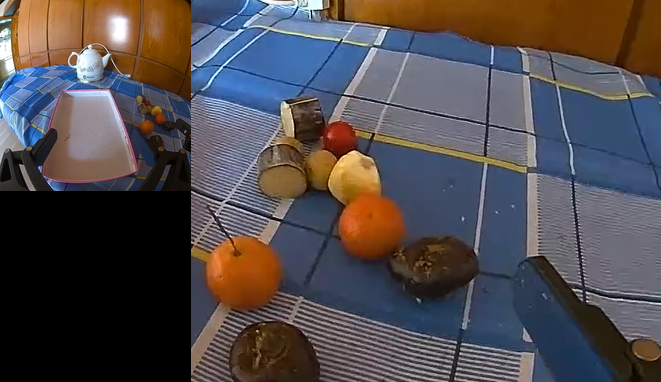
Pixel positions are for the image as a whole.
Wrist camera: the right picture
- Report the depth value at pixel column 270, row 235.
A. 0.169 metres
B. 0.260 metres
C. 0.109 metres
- B
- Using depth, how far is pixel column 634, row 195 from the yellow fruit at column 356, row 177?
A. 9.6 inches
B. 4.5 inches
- A
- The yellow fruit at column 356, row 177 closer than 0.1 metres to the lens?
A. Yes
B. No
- B
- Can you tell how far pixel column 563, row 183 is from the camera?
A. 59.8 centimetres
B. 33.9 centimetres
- B
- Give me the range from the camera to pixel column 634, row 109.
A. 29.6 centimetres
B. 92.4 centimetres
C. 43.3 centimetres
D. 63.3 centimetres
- C
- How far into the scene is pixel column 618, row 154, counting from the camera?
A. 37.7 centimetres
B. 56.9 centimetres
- A
